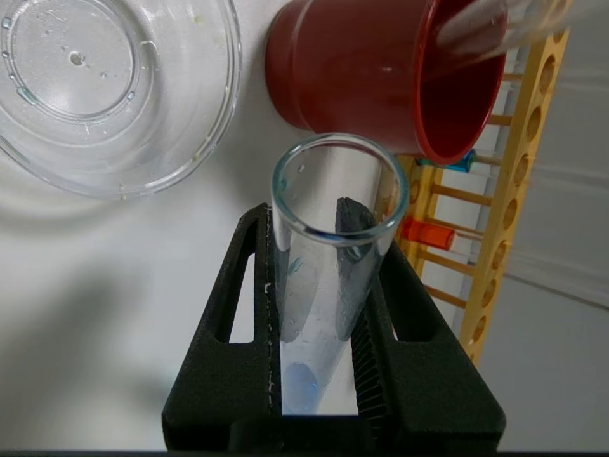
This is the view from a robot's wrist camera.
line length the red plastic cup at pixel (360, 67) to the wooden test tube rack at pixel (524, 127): 14.7 cm
